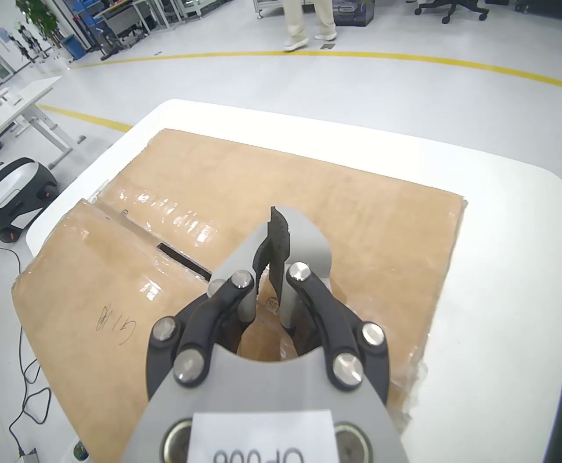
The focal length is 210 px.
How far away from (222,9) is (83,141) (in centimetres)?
345.4

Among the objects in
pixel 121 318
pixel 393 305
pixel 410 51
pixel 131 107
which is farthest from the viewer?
pixel 131 107

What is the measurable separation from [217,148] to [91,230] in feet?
0.452

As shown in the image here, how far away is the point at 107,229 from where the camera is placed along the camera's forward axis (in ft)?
0.597

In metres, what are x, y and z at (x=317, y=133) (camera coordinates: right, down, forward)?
(0.090, -0.184, 0.426)

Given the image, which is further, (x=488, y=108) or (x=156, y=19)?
(x=156, y=19)

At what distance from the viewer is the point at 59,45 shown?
358.0 centimetres

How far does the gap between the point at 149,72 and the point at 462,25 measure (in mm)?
3414

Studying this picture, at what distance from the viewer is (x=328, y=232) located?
13.0cm

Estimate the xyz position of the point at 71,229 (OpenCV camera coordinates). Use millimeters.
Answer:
(-196, 5, 195)

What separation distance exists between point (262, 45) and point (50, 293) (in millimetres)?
2842

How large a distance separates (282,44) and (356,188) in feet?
8.735

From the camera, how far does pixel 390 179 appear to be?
0.141m

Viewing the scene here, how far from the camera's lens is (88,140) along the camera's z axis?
194.5 centimetres

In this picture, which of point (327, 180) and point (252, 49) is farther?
point (252, 49)

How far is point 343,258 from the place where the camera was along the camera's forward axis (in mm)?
119

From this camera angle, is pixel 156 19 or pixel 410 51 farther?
pixel 156 19

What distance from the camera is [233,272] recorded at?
9.0 cm

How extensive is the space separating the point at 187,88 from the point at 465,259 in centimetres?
253.9

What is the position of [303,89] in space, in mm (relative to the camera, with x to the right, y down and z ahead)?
(229, -1029, 1573)

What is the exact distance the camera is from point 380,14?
2011 millimetres

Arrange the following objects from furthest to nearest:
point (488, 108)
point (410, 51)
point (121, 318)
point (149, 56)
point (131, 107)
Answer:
point (149, 56)
point (131, 107)
point (410, 51)
point (488, 108)
point (121, 318)

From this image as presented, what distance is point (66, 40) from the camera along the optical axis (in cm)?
351.8
